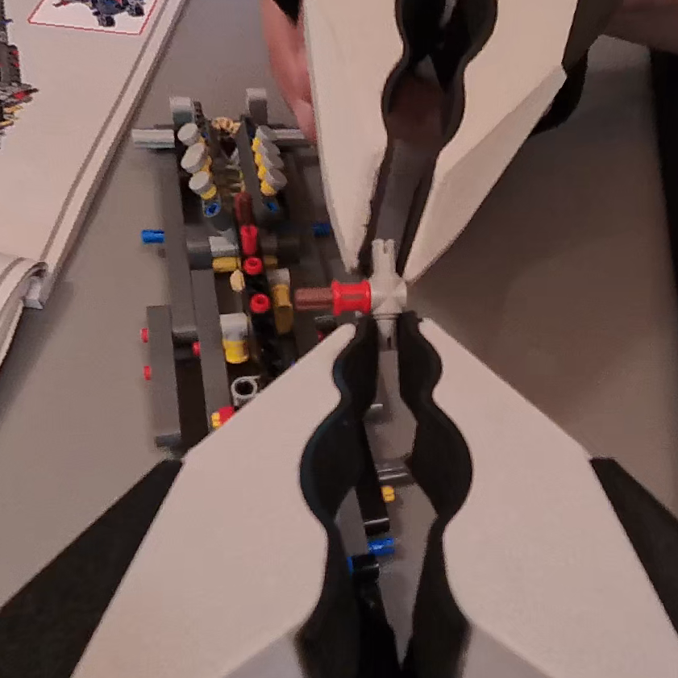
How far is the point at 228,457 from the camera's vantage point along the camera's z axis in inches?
3.80

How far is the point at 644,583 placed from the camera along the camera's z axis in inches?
2.82

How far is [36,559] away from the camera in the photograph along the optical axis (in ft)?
0.610

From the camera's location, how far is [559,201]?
29.0cm

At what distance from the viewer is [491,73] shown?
0.155 metres

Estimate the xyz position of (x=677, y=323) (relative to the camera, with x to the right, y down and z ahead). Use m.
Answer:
(0.134, -0.004, 0.247)

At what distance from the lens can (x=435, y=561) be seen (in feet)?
0.251

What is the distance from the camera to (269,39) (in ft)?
0.740

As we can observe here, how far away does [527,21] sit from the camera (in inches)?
6.27

